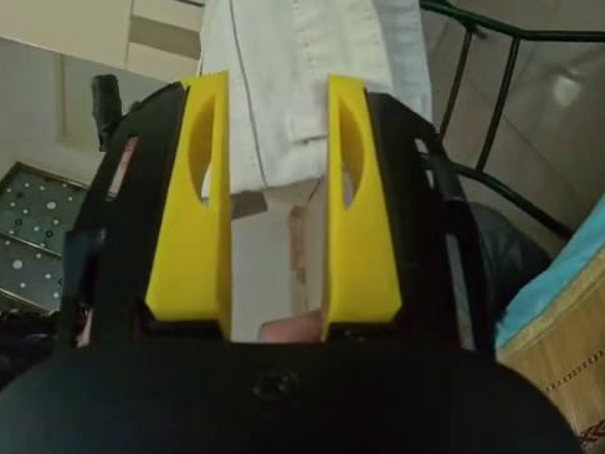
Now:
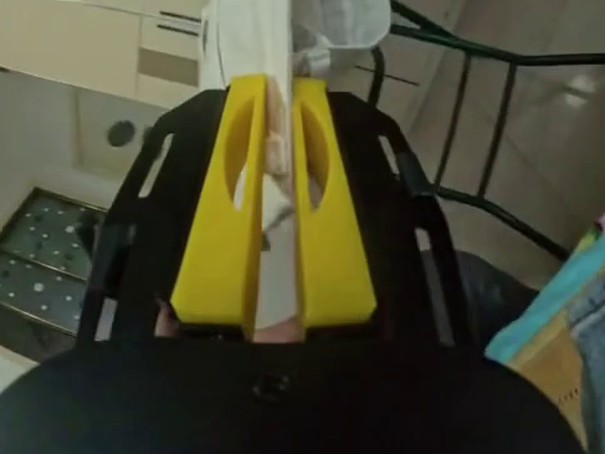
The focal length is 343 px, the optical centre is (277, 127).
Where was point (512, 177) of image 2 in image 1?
[511, 152]
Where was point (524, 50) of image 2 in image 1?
[528, 25]
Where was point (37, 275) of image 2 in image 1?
[17, 252]
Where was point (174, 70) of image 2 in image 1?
[166, 39]
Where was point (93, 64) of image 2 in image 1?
[83, 30]
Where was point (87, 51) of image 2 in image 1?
[77, 17]
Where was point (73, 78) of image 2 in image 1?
[62, 46]
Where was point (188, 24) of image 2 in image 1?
out of view
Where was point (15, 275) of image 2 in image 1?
out of view
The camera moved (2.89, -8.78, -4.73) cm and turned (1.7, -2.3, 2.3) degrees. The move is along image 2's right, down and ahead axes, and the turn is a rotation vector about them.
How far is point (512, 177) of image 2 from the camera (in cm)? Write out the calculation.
In image 1: (511, 152)
Lens distortion: too large to triangulate
Depth by eye ≈ 120.4 cm
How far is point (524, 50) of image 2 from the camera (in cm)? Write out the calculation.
In image 1: (528, 25)
Lens distortion: too large to triangulate
Depth by eye ≈ 123.9 cm
